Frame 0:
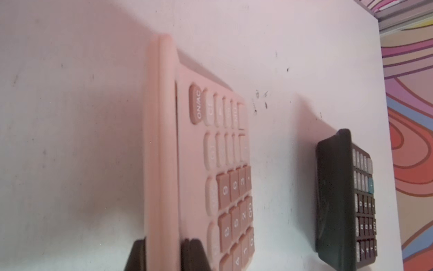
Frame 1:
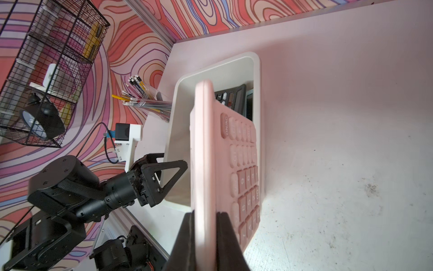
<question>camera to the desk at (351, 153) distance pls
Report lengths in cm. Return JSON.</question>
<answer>{"estimate_cm": 29.0}</answer>
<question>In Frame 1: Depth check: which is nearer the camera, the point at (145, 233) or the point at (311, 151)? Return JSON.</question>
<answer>{"estimate": "point at (311, 151)"}</answer>
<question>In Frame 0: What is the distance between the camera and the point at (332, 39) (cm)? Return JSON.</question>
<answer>{"estimate_cm": 33.2}</answer>
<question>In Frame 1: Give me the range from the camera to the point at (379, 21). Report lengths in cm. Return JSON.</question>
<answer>{"estimate_cm": 32.2}</answer>
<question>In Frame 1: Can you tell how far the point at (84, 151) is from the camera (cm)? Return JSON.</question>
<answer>{"estimate_cm": 56.9}</answer>
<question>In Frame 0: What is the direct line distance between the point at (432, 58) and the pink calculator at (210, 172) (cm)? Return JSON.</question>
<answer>{"estimate_cm": 51.8}</answer>
